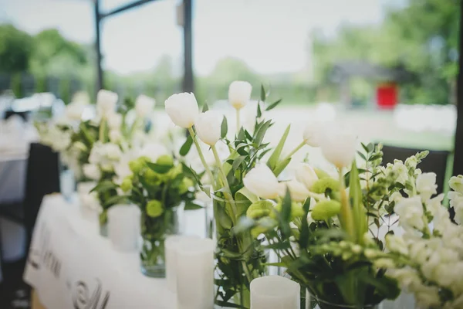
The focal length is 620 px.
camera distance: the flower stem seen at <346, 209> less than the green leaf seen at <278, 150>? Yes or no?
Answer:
yes
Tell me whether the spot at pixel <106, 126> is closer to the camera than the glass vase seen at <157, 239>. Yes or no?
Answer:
no
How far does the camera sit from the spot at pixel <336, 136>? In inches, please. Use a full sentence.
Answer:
The camera is separated from the spot at pixel <336, 136> by 31.1 inches.
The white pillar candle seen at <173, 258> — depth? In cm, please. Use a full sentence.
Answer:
The white pillar candle seen at <173, 258> appears at a camera distance of 115.3 centimetres.
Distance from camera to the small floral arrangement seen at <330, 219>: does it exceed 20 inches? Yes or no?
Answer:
yes
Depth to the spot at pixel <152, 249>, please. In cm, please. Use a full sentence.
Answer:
Along the camera's viewing axis, the spot at pixel <152, 249> is 125.9 centimetres out.
